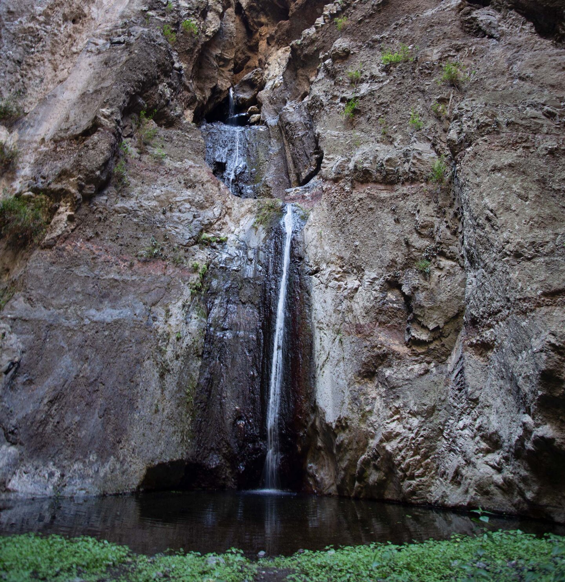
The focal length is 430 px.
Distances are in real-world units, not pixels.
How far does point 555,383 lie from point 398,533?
8.28 ft

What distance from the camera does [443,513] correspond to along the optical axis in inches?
234

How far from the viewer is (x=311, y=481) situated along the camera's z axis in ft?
26.8

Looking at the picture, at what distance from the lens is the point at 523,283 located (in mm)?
5977

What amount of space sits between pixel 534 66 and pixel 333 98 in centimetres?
557

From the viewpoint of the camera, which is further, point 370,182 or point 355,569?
point 370,182

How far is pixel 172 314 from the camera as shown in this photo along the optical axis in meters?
9.12

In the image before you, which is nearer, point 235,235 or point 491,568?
point 491,568

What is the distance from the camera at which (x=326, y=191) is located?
11305 mm

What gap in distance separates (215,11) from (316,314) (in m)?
14.8

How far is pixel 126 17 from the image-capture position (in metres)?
13.4

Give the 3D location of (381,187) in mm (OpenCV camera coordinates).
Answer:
(2381, -2494, 10383)

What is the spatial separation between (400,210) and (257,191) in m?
6.35

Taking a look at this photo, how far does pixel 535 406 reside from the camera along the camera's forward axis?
5227 millimetres

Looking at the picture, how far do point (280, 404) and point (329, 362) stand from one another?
4.24 ft

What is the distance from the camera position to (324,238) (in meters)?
10.3

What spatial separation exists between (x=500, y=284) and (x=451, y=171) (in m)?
3.62

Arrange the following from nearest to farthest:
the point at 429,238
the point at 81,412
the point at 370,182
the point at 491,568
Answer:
the point at 491,568 < the point at 81,412 < the point at 429,238 < the point at 370,182

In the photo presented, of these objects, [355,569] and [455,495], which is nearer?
[355,569]

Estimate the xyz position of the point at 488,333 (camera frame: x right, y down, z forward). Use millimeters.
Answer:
(3122, 640, 6555)

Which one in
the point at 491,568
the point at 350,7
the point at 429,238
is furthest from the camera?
the point at 350,7

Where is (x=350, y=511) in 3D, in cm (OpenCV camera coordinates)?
(99, 321, 629)

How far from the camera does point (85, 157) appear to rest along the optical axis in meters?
9.95
